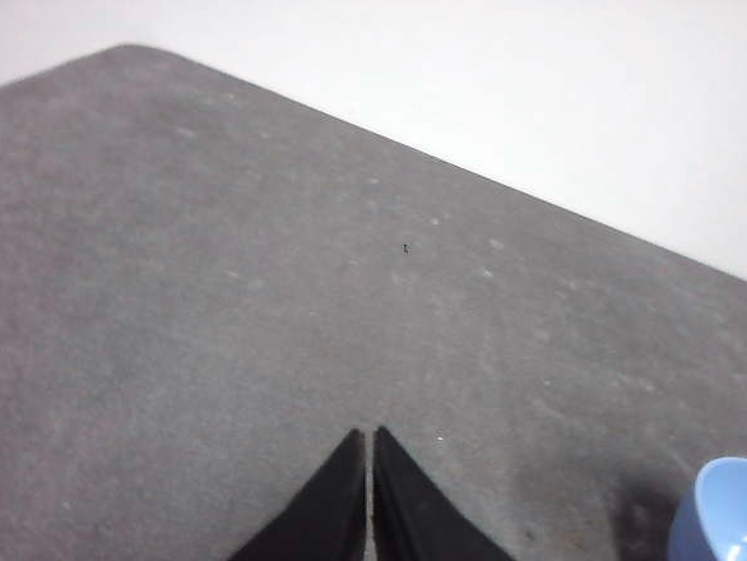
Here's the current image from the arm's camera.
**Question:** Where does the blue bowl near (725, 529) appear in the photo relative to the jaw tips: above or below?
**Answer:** Below

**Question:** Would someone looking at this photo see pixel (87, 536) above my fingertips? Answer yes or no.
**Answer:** No

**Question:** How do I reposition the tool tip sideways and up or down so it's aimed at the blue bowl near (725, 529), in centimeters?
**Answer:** 18.1 cm to the right; 14.0 cm down

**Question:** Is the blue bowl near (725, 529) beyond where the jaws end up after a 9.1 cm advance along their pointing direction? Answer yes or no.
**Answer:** Yes

